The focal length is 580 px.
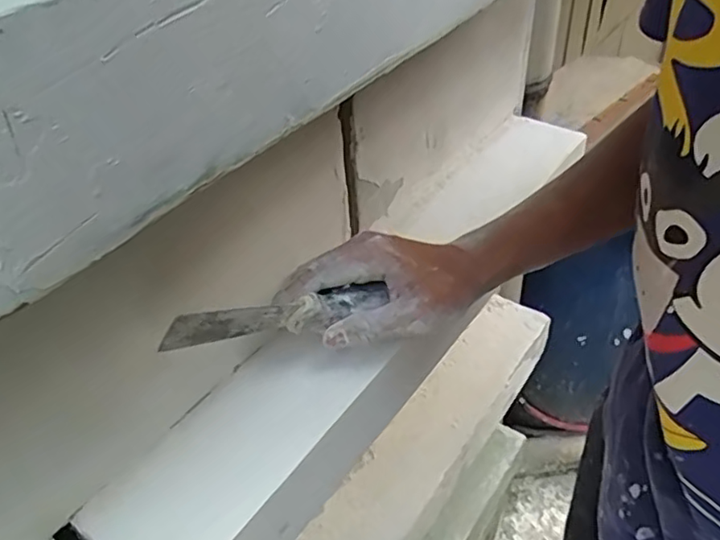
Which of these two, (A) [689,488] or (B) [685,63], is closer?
(B) [685,63]

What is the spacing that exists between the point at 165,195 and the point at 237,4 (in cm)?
7.2

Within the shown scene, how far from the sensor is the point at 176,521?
1.101 ft

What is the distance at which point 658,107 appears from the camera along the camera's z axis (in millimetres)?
310

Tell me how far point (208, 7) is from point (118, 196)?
0.071 metres

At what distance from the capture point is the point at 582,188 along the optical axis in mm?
452

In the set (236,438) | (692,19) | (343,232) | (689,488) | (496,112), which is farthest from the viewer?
(496,112)

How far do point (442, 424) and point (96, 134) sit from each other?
0.617 m

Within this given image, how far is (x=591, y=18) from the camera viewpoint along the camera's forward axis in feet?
6.129

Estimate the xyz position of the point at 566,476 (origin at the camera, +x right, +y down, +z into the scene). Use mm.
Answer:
(525, 526, 1527)

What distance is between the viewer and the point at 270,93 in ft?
0.761

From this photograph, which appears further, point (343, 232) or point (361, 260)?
point (343, 232)

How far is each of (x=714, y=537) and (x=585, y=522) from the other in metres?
0.315

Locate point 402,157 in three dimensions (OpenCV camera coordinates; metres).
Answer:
(0.037, -0.100, 0.522)

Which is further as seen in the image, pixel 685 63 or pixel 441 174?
pixel 441 174

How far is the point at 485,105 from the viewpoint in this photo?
62.6cm

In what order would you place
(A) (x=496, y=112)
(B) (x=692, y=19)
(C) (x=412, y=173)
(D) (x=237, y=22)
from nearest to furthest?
1. (D) (x=237, y=22)
2. (B) (x=692, y=19)
3. (C) (x=412, y=173)
4. (A) (x=496, y=112)

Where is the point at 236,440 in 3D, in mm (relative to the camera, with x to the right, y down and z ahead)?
(-81, 112, 378)

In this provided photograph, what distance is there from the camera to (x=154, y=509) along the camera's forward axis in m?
0.341

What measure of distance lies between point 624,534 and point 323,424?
0.833 ft

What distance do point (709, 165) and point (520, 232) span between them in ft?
0.516

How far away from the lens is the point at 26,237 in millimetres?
166

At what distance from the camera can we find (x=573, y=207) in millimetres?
445
